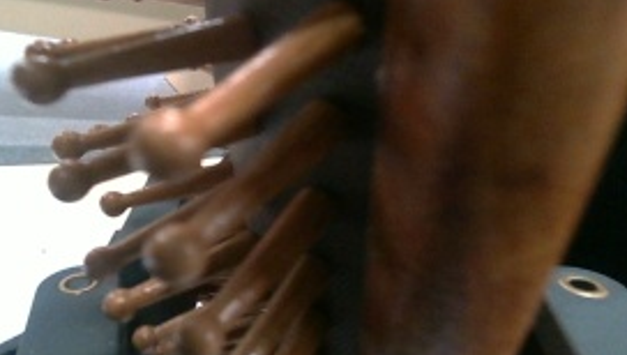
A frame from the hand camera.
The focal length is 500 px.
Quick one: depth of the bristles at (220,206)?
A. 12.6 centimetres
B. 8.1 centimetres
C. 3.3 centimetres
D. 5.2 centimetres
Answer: D
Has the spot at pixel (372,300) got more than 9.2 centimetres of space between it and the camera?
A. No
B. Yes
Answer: A
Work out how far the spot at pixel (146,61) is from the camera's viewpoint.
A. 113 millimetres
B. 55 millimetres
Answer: B
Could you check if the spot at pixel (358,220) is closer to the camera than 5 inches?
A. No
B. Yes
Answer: B
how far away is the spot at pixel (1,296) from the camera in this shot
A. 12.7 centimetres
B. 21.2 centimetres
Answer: B
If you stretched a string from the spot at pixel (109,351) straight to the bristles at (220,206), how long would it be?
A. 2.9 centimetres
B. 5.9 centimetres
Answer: A
